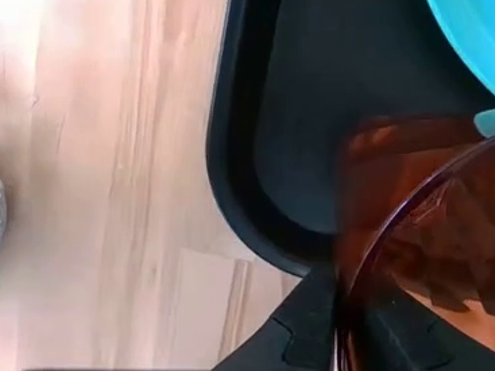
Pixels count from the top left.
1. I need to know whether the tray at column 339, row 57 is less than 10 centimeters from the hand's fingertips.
no
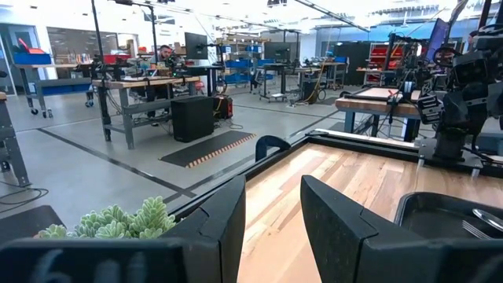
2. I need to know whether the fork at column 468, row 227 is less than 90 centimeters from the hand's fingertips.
yes
